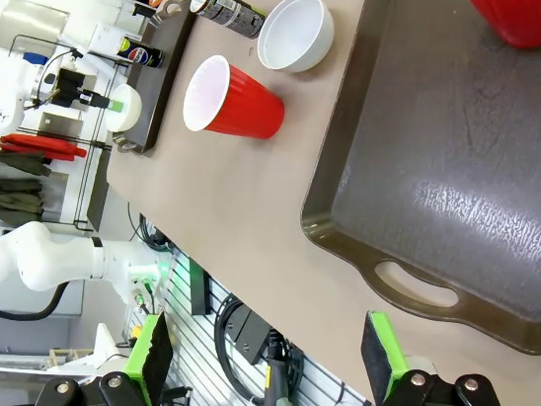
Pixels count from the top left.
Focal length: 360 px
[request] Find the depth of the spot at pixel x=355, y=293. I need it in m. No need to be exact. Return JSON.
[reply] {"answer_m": 0.35}
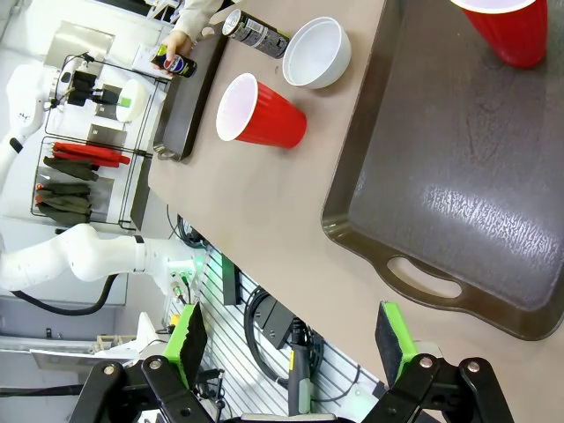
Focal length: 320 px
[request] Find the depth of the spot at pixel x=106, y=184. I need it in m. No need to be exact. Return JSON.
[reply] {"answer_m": 3.57}
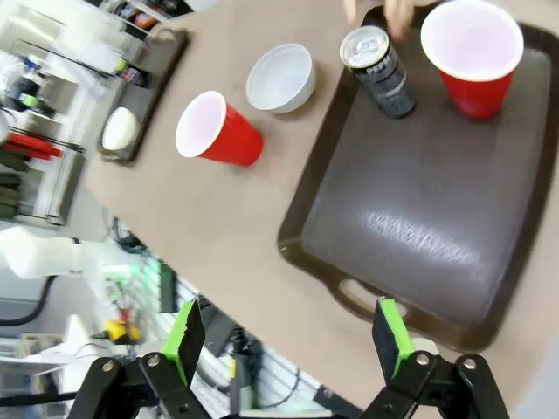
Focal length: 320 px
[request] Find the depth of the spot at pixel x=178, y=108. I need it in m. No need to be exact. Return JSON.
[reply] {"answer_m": 0.65}
